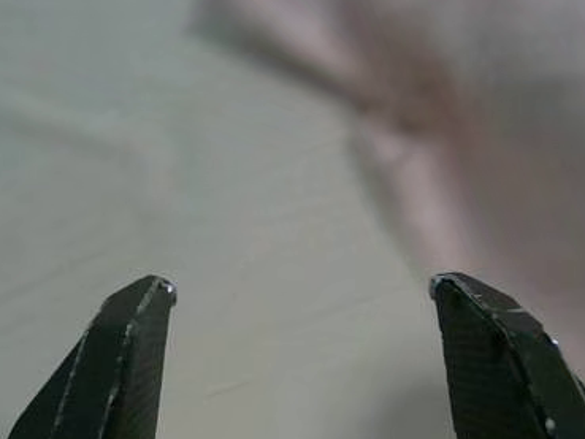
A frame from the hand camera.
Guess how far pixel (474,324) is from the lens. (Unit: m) Around 0.095 metres
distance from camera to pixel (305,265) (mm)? Around 406 millimetres
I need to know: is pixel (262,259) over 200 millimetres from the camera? Yes
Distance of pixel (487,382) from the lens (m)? Around 0.089 metres
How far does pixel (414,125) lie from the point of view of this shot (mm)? Around 418 millimetres
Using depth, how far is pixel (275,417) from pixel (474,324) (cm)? Around 28.4 centimetres
